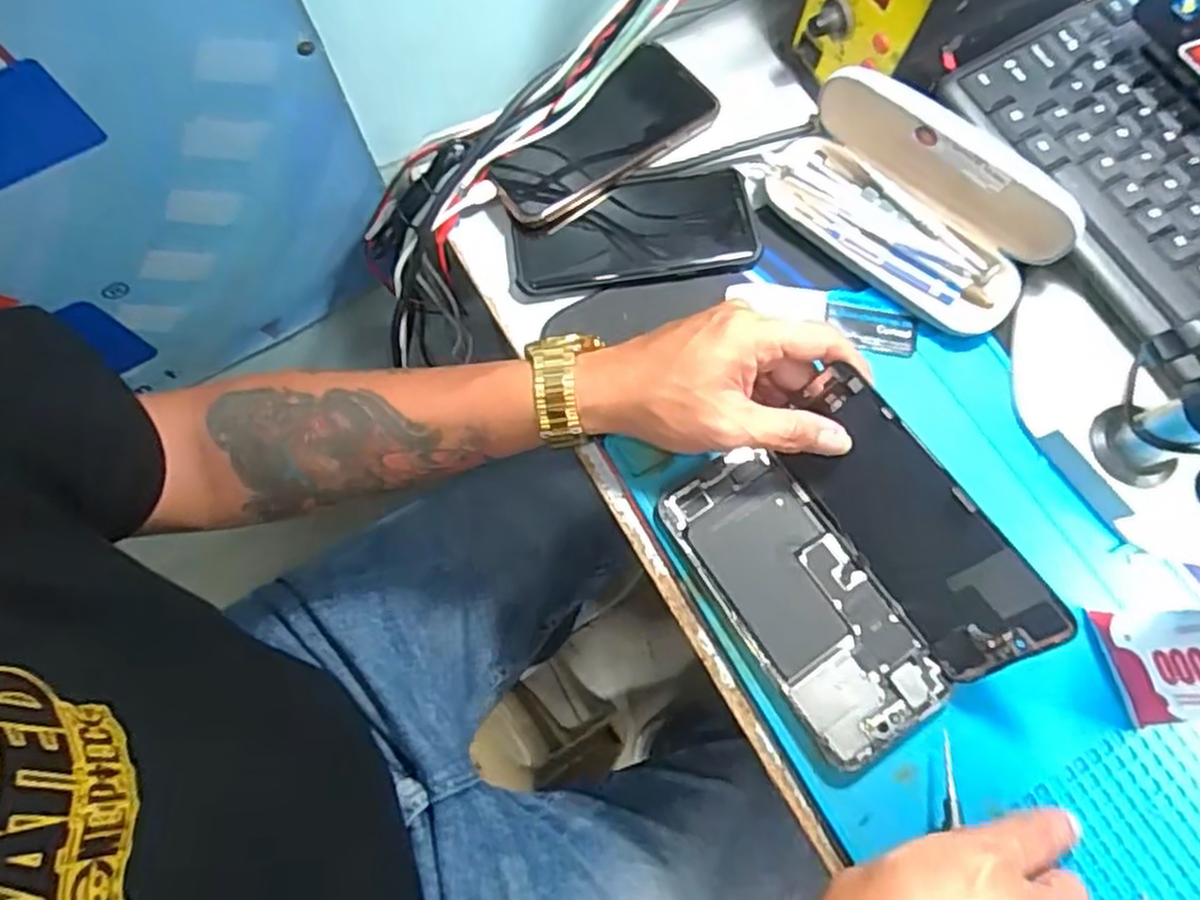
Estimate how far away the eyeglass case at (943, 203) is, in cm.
43.4
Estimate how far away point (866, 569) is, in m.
0.34
